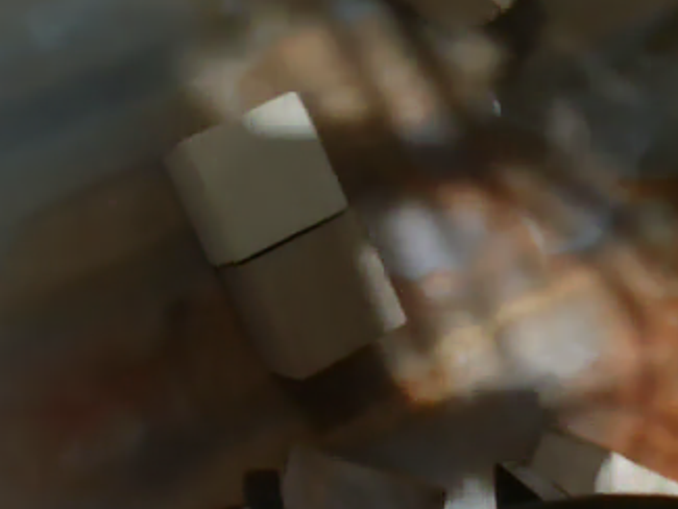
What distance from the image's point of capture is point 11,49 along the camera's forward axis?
22.4 centimetres

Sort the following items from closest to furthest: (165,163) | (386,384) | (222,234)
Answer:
(222,234), (165,163), (386,384)

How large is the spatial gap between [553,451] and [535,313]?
0.037 metres

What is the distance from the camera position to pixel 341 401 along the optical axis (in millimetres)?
248

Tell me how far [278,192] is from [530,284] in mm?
88

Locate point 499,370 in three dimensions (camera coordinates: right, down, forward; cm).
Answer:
(4.3, 3.2, 26.4)

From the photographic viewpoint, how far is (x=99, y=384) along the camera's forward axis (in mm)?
227

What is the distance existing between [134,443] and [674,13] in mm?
195

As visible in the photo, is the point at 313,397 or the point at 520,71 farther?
the point at 520,71

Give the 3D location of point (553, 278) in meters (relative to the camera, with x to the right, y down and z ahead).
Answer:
(0.059, 0.007, 0.270)

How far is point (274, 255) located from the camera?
0.214 m

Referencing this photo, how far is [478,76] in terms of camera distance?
26.5 cm

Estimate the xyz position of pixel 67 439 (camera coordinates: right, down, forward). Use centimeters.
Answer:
(-6.6, 4.5, 22.4)

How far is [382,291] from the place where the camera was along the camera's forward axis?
0.728 ft

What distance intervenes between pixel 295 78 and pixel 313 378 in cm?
7.9

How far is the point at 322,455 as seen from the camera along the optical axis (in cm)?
22.8

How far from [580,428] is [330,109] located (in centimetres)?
11.3

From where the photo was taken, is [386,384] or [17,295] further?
[386,384]

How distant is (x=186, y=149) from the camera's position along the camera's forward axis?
0.208 meters

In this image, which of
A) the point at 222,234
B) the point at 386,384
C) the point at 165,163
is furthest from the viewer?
the point at 386,384

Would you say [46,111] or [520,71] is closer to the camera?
[46,111]

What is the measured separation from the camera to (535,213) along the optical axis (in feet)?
0.882

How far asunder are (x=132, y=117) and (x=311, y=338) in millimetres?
72
